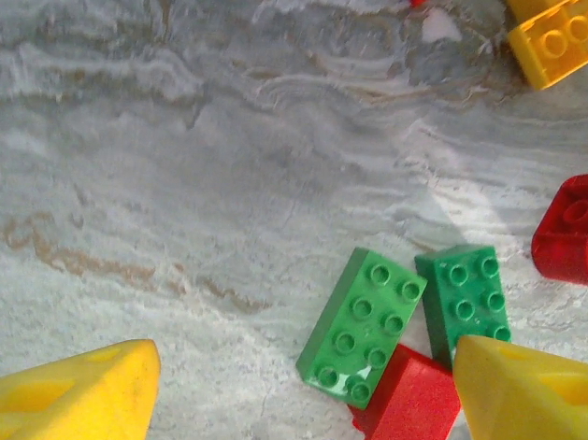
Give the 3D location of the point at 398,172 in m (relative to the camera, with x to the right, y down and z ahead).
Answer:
(0.052, -0.024, 0.181)

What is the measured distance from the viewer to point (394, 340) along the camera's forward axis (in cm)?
15.9

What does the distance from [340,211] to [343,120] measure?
0.044 meters

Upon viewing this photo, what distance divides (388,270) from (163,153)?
11.2cm

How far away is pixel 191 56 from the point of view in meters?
0.166

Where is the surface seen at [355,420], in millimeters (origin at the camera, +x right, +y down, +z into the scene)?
(28, 90, 162)

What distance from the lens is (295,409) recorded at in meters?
0.173

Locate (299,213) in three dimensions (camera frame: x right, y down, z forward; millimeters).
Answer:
(3, -3, 174)

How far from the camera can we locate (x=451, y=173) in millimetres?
185

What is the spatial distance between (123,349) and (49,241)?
0.336 ft

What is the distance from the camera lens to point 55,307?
15.8 centimetres

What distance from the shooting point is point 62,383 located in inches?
2.76

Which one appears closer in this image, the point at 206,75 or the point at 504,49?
the point at 206,75

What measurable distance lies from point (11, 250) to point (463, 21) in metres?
0.239

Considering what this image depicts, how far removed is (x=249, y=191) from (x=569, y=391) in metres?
0.134

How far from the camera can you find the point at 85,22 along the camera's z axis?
16.0cm

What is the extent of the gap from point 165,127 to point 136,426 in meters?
0.122

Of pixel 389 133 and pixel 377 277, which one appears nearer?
pixel 377 277

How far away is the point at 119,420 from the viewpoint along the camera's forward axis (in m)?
0.075

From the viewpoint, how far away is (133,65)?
0.163m
